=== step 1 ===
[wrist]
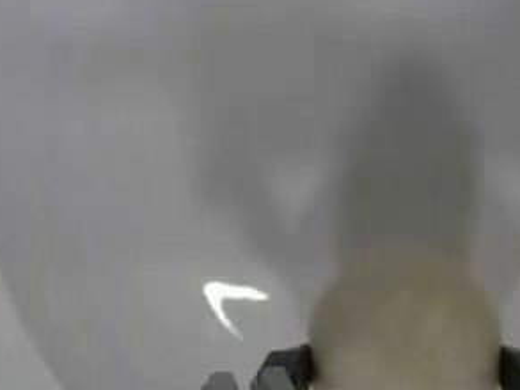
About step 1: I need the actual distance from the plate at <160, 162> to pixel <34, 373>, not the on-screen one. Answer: approx. 110 mm
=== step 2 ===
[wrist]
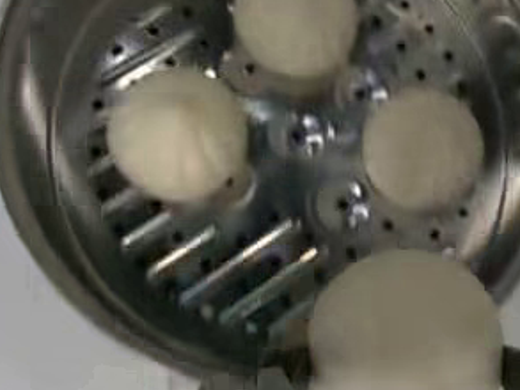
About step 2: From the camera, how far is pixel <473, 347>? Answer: approx. 201 mm
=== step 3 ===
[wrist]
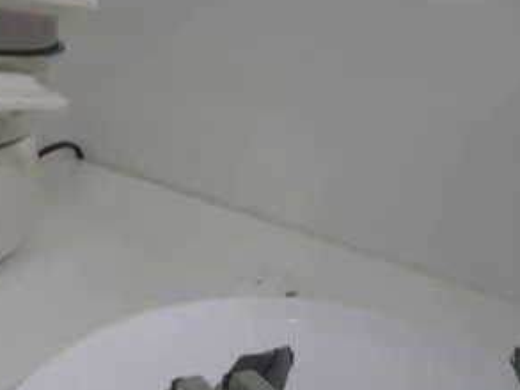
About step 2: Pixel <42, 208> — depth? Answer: approx. 321 mm
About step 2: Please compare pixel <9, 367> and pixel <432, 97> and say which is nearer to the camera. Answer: pixel <432, 97>
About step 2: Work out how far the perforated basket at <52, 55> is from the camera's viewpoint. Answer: approx. 362 mm
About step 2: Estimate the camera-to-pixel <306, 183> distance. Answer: approx. 373 mm
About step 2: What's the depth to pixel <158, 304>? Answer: approx. 357 mm
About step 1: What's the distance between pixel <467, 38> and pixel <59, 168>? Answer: approx. 180 mm
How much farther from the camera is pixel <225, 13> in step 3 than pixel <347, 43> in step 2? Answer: 251 mm
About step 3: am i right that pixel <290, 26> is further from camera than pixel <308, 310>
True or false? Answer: true
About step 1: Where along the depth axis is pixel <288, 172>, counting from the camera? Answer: approx. 258 mm
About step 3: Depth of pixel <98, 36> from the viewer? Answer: approx. 681 mm
